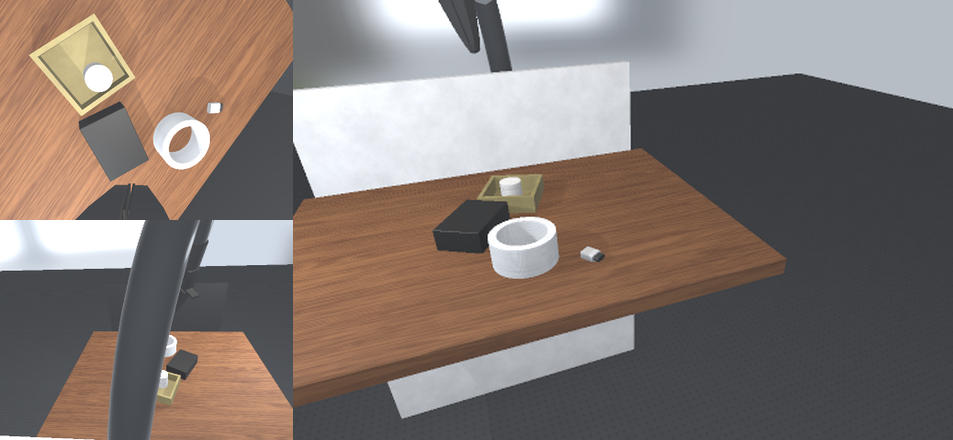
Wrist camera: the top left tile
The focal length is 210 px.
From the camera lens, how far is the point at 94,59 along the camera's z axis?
332mm

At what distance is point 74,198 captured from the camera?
393 mm

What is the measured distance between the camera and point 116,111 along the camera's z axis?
13.07 inches

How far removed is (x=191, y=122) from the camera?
37.4cm

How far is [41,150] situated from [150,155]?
19.9 cm

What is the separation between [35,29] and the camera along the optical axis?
29.8cm

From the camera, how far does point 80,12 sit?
31.0 cm

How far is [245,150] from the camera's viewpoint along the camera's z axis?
0.858 metres

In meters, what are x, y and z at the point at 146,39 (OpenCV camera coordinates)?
(0.001, -0.122, 0.353)

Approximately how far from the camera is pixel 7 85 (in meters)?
0.306

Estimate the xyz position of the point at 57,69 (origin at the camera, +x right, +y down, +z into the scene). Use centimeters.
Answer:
(-13.5, -6.3, 31.8)

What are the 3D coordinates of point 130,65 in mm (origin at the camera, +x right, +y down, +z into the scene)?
(-27, -77, 357)

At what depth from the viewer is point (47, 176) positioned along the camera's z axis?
0.364 meters
